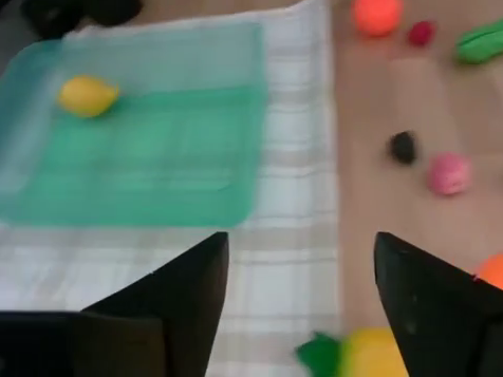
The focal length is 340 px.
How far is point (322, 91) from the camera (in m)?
0.338
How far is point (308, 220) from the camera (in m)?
0.273
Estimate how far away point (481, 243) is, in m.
0.247
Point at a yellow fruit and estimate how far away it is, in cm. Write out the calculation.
Pixel: (86, 97)
Edge pixels: (78, 116), (96, 78)
Size in pixels = sqrt((96 - 78)^2 + (116 - 78)^2) = 42 px
Real size: about 4.1 cm
Depth = focal length * real size / size in pixels = 340 * 4.1 / 42 = 33.2 cm
